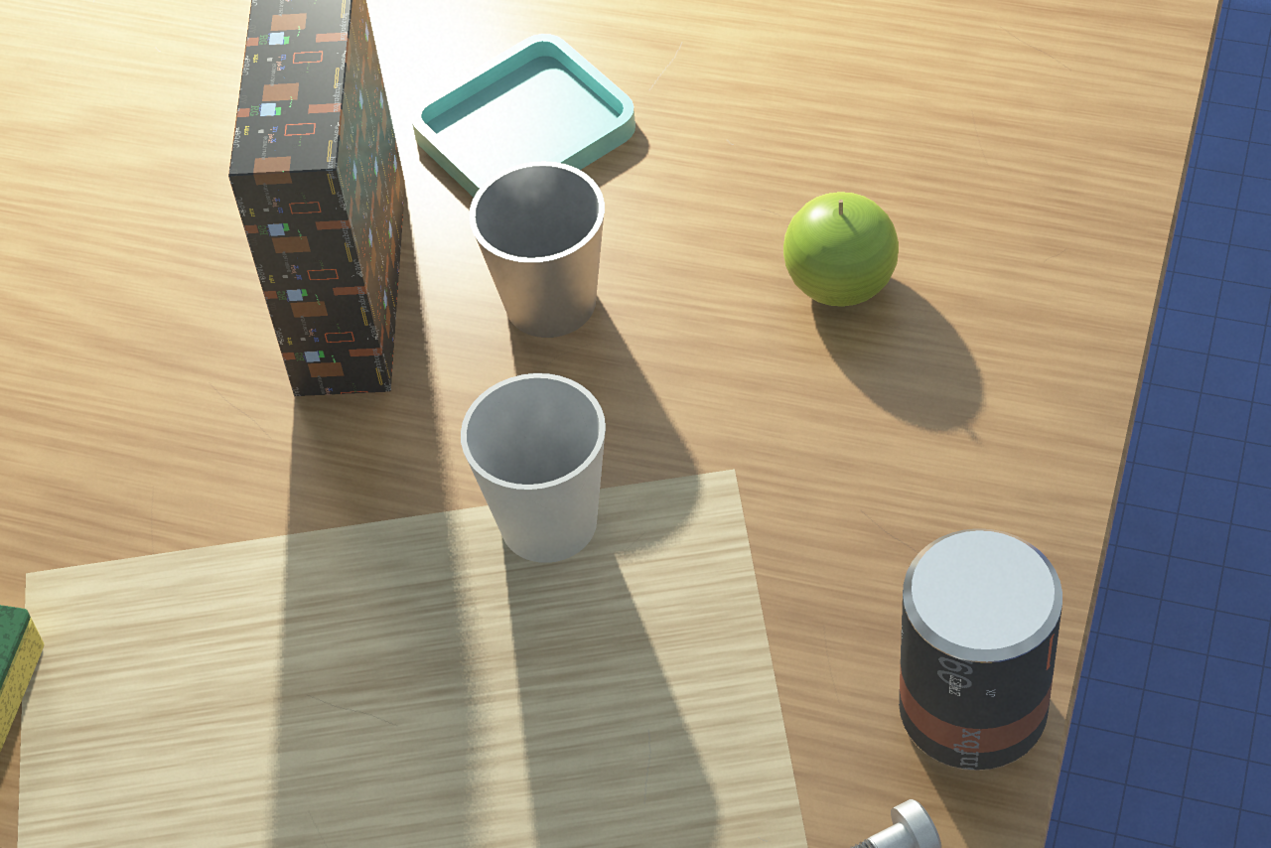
**Question:** Depth estimate for the tray at (x=523, y=113), please.
1: 6.2 meters
2: 3.8 meters
3: 2.4 meters
4: 1.5 meters
**Answer:** 4

**Question:** The can at (x=978, y=647) is how far from the camera?
1: 1.1 meters
2: 0.5 meters
**Answer:** 1

**Question:** how far away is the box at (x=321, y=191) from the camera in this shot
1: 0.8 meters
2: 0.6 meters
3: 1.2 meters
4: 0.4 meters
**Answer:** 3

**Question:** Which of these two is further from the camera: pixel (x=106, y=178), pixel (x=1091, y=659)?
1: pixel (x=1091, y=659)
2: pixel (x=106, y=178)
**Answer:** 1

**Question:** Between pixel (x=373, y=17) and the cup at (x=534, y=450), which is at greater depth?
1: pixel (x=373, y=17)
2: the cup at (x=534, y=450)
**Answer:** 1

**Question:** Would you say pixel (x=63, y=99) lies more than 0.9 meters from where the camera is?
1: No
2: Yes
**Answer:** 2

**Question:** If I'm looking through this camera, how far away is pixel (x=1078, y=323)?
1: 2.2 meters
2: 1.3 meters
**Answer:** 2

**Question:** How far is pixel (x=521, y=177) from me, looking through this camera?
1: 1.3 meters
2: 2.6 meters
**Answer:** 1

